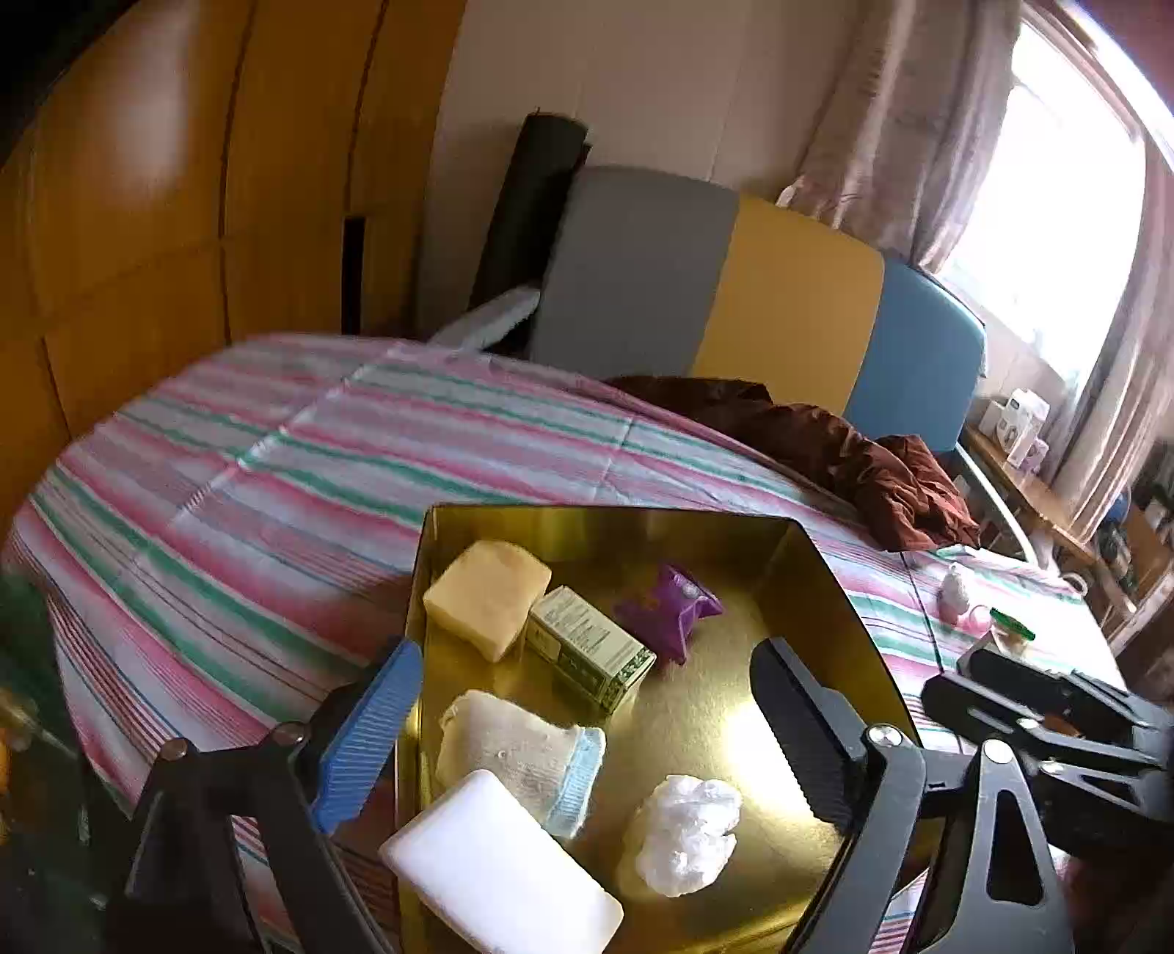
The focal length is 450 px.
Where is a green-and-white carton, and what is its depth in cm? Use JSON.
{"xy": [591, 650], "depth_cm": 23.6}
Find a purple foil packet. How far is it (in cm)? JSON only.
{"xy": [672, 606], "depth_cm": 27.1}
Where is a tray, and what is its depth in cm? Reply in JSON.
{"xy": [822, 580], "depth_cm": 29.1}
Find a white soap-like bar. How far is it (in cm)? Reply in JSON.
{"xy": [500, 867], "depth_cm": 12.9}
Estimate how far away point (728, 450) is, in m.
0.498
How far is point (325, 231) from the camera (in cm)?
74.1
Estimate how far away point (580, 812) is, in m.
0.161
